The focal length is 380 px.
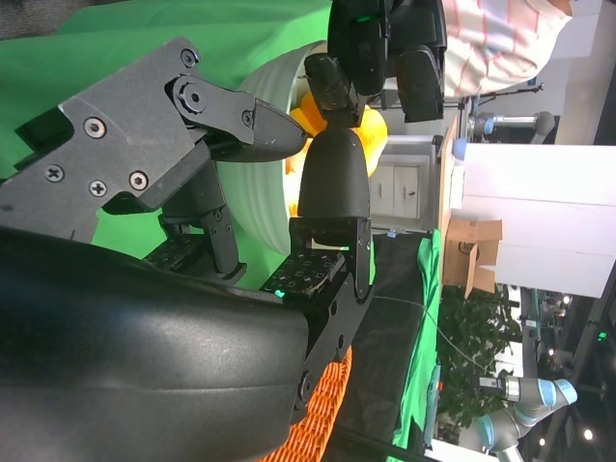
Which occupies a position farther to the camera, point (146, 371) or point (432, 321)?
point (432, 321)

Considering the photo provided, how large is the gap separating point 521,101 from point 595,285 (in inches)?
95.18

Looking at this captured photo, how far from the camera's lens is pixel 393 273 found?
3.989ft

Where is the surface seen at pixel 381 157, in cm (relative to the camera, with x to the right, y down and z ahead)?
(44.4, -44.4, 225.2)

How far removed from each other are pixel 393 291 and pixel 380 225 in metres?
1.318

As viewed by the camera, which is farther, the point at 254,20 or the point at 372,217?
the point at 372,217

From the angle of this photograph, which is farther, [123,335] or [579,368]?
[579,368]

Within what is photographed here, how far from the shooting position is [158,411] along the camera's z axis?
0.246 ft

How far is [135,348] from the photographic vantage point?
0.071m

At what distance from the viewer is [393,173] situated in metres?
2.262

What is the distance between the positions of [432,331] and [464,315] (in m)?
3.196

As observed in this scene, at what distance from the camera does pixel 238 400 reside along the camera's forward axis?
9.0 cm

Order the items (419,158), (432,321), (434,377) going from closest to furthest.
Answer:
1. (432,321)
2. (434,377)
3. (419,158)

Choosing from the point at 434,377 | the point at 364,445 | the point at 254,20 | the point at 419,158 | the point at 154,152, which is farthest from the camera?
the point at 419,158

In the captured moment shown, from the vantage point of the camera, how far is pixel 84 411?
65mm

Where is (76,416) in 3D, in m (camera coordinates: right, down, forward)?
(-0.040, 0.032, 0.065)

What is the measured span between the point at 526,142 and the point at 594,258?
85.3 cm

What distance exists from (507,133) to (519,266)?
90.6cm

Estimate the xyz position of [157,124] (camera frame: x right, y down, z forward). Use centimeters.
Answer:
(-4.1, -2.9, 10.3)

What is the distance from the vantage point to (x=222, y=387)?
86 millimetres

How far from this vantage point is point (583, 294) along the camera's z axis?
2485 millimetres

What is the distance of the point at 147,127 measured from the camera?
0.100 metres

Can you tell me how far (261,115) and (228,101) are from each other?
2.1 cm
